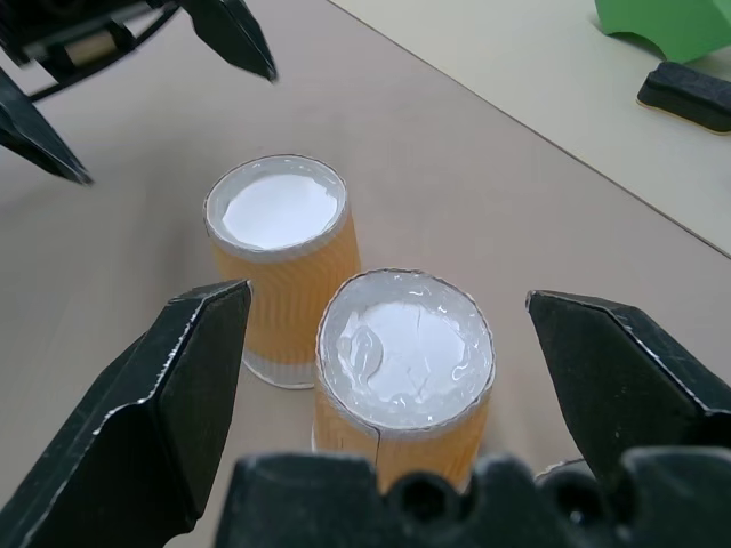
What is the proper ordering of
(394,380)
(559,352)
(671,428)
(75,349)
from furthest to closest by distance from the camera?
1. (75,349)
2. (394,380)
3. (559,352)
4. (671,428)

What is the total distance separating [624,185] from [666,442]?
26.8 cm

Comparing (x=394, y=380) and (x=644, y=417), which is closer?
(x=644, y=417)

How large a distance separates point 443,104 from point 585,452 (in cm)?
31.2

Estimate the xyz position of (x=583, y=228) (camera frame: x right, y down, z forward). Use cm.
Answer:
(13.2, -2.6, 26.4)

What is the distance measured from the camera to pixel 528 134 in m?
0.32

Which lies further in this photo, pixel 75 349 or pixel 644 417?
pixel 75 349

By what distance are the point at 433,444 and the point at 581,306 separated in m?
0.05

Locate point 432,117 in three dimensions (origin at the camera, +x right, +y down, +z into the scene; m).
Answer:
(0.055, -0.117, 0.337)

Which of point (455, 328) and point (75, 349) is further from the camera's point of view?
point (75, 349)

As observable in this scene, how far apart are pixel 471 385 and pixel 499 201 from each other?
0.615 ft

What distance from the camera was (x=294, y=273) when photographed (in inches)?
6.13

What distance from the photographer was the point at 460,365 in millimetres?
120

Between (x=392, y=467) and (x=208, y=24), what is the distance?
17.5cm

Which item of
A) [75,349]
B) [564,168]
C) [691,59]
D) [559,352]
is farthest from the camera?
[691,59]

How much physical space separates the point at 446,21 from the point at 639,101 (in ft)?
0.65

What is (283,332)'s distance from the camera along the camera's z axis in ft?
0.58

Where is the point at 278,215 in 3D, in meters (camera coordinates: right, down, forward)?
(-0.029, -0.021, 0.161)

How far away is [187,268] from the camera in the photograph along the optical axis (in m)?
0.25

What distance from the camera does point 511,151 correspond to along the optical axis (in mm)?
311

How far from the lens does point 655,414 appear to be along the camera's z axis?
6.6 cm

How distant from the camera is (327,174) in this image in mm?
173

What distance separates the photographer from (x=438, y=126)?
0.33 meters
